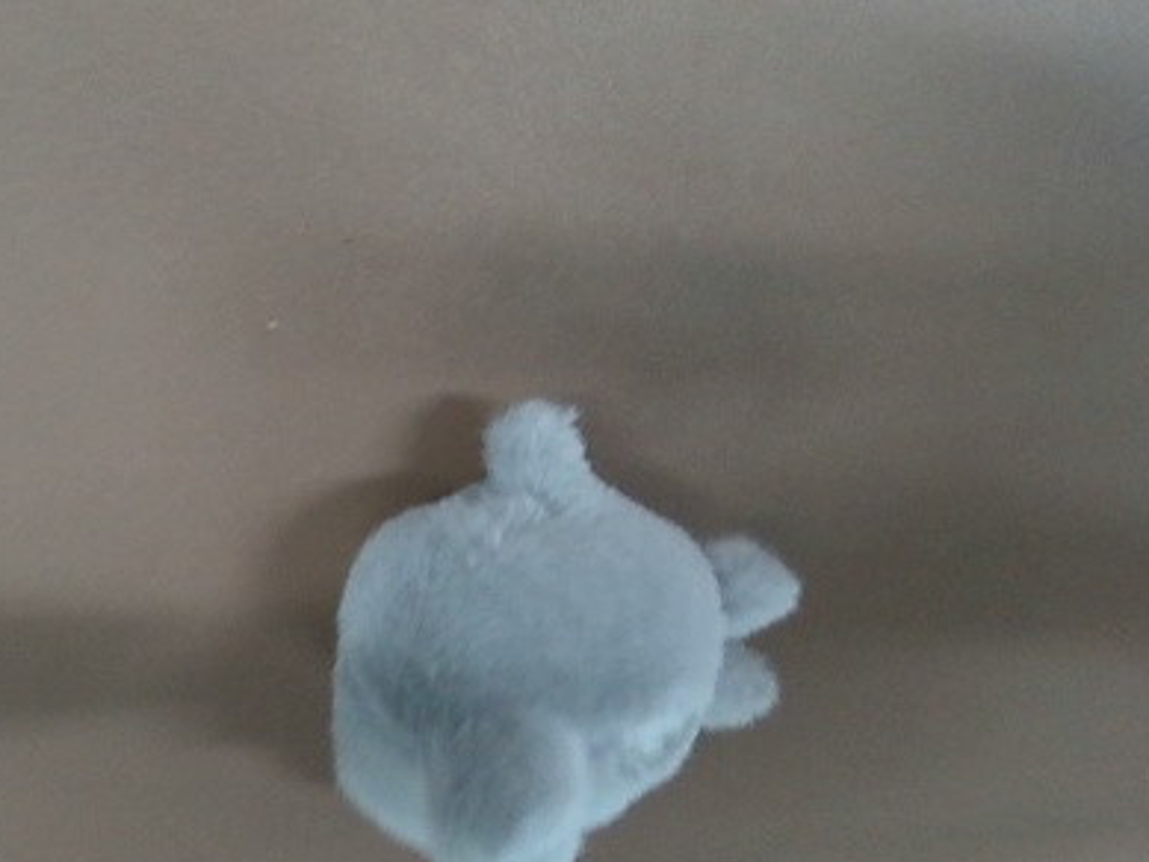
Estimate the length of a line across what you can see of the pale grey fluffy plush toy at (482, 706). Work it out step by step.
Actual size: about 8.9 cm
Edge pixels: (366, 816), (673, 526)
Size in the image = sqrt((673 - 366)^2 + (816 - 526)^2) = 422 px
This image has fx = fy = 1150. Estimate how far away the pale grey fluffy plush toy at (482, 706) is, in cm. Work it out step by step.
Depth = focal length * actual size / size in the image = 1150 * 8.9 / 422 = 24.3 cm
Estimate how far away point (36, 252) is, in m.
0.235
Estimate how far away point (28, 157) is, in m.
0.230
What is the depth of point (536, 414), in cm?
24.1
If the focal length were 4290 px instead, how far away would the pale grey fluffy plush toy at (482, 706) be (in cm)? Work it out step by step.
Depth = focal length * actual size / size in the image = 4290 * 8.9 / 422 = 90.5 cm
